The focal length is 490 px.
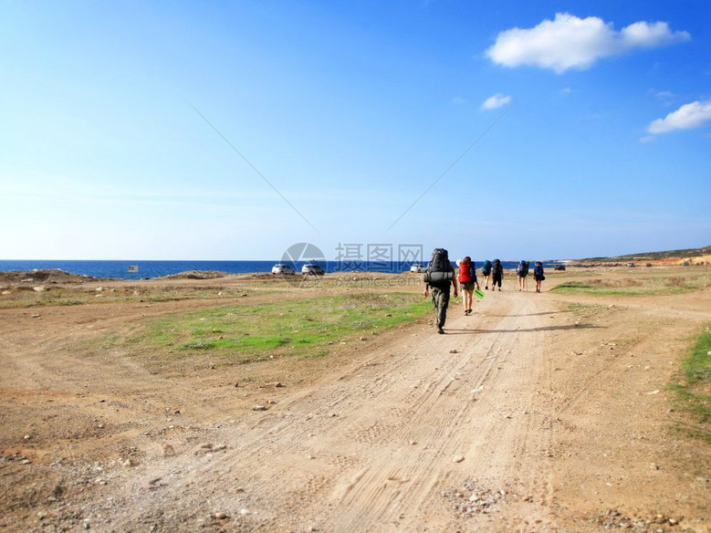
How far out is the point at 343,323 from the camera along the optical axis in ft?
55.7

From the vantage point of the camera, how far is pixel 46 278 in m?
46.2

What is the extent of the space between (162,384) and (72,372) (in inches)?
97.7

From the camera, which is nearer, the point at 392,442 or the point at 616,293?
the point at 392,442

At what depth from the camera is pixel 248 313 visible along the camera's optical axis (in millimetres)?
20751

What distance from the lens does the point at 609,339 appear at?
489 inches

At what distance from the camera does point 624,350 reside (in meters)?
11.0

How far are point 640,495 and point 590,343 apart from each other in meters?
8.21

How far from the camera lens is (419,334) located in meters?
14.6

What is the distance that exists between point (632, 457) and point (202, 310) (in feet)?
64.3

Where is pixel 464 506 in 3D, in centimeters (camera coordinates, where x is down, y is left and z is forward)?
(216, -97, 441)

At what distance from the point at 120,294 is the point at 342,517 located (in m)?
32.3

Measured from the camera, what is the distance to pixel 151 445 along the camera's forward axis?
5924 mm

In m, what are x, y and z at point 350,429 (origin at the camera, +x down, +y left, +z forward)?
(2.16, 0.07, 6.51)

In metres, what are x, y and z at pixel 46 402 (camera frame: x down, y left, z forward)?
(2.17, 4.92, 7.77)

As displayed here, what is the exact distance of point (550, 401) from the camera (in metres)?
7.62

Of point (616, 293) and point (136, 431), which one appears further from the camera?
point (616, 293)

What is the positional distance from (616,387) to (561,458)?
3.51m

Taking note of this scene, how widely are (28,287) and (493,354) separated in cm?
3658

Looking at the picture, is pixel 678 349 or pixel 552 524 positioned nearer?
pixel 552 524

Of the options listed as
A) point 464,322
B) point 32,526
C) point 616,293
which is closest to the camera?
point 32,526

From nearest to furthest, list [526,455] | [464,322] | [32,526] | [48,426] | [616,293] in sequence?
1. [32,526]
2. [526,455]
3. [48,426]
4. [464,322]
5. [616,293]

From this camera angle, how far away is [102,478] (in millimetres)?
4967
